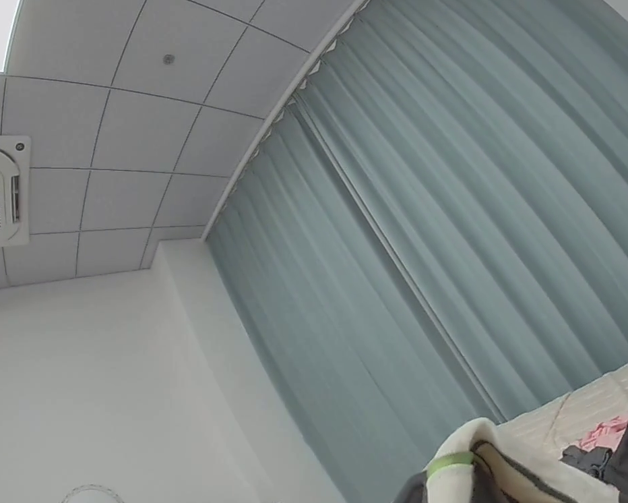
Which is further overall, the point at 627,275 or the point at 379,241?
the point at 379,241

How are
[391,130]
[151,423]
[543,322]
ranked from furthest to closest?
[151,423], [391,130], [543,322]

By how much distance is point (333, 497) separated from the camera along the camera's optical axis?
2423mm

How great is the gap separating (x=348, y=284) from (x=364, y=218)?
0.430 m

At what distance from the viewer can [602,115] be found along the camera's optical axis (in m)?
1.127

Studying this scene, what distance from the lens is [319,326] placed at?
2435 millimetres

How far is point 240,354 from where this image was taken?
2941mm

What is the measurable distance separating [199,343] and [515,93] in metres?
2.782

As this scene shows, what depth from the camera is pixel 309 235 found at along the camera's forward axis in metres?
2.446

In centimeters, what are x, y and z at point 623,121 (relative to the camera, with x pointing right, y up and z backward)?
(125.4, 61.7, -105.8)

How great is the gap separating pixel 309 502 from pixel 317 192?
2.273 meters

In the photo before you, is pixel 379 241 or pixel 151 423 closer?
pixel 379 241

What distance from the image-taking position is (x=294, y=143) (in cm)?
254.4

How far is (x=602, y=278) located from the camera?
1.146m

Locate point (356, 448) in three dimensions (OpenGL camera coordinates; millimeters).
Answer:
(232, -1395, -2280)

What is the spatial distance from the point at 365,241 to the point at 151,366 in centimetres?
214.0

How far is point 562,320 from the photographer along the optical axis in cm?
127.6

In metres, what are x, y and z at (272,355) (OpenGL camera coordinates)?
(-0.361, -0.831, -2.859)

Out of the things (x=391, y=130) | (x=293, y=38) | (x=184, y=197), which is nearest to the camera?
(x=391, y=130)

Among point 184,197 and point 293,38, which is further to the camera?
point 184,197

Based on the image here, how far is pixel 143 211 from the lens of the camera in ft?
9.487

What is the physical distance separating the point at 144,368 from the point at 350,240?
2073 mm

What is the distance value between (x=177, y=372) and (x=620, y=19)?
3.812 meters
